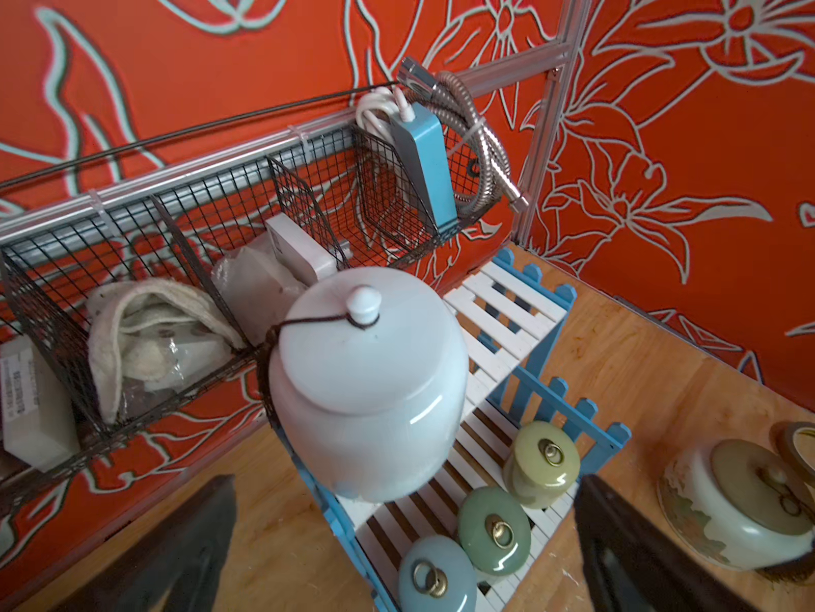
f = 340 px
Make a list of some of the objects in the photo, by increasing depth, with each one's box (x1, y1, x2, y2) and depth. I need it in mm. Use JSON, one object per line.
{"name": "white ceramic jar", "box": [269, 267, 469, 502], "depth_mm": 169}
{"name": "white cloth", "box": [87, 278, 245, 424], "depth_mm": 233}
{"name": "small white box", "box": [265, 214, 337, 286], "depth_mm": 330}
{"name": "metal flexible hose", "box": [399, 59, 526, 218], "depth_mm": 349}
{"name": "white and blue wooden rack", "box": [274, 249, 631, 612], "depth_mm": 359}
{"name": "green lidded canister", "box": [457, 487, 531, 584], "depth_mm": 362}
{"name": "white cable", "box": [356, 88, 401, 145], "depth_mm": 368}

